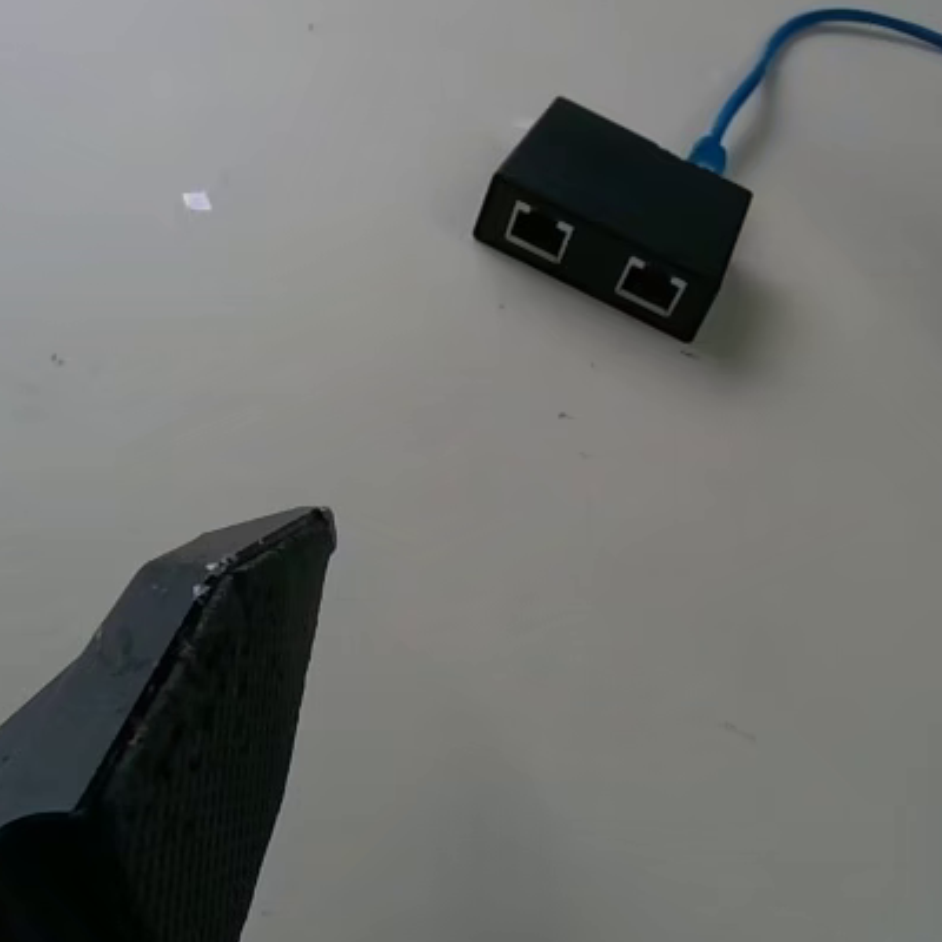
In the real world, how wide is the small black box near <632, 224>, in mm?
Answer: 56
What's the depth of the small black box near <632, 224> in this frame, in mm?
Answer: 213
